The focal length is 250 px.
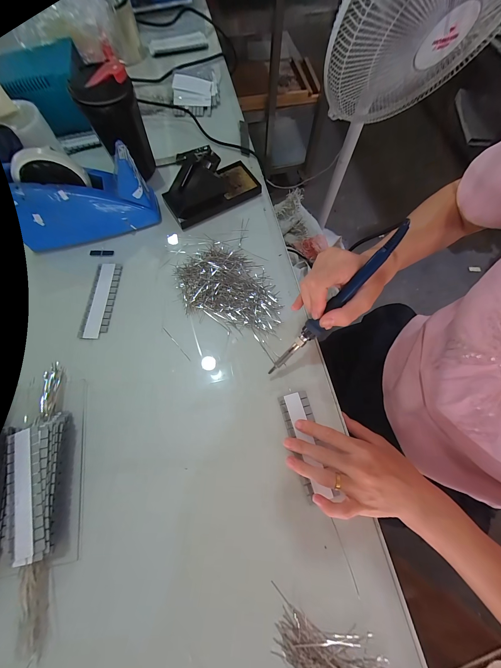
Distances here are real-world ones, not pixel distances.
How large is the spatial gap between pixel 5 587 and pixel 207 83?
0.862m

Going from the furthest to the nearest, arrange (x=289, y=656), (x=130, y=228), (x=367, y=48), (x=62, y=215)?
(x=367, y=48) → (x=130, y=228) → (x=62, y=215) → (x=289, y=656)

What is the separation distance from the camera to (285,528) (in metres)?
0.289

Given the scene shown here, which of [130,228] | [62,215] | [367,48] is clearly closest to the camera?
[62,215]

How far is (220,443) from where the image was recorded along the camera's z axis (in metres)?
0.318

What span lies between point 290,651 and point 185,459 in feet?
0.685

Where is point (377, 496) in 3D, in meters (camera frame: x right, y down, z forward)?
(0.136, 0.175, 0.269)

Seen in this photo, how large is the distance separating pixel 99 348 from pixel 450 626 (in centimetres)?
95.6

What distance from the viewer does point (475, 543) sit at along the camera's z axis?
24.6 centimetres

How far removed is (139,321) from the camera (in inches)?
14.80

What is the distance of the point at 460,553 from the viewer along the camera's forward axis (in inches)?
9.72

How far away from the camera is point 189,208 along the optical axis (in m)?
0.419

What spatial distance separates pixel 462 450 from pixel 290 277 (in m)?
0.331

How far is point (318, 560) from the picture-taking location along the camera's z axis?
0.276 m

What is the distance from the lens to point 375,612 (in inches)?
10.20

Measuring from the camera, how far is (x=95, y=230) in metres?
0.403

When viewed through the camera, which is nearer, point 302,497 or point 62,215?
point 302,497

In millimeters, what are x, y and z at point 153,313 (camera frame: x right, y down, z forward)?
(-148, -31, 380)

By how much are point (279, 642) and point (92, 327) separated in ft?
1.401

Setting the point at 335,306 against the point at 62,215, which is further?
the point at 62,215

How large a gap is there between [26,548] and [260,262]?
0.439 metres

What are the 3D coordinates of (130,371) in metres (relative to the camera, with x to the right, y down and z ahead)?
(-0.166, 0.052, 0.346)

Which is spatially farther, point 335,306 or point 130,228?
point 130,228
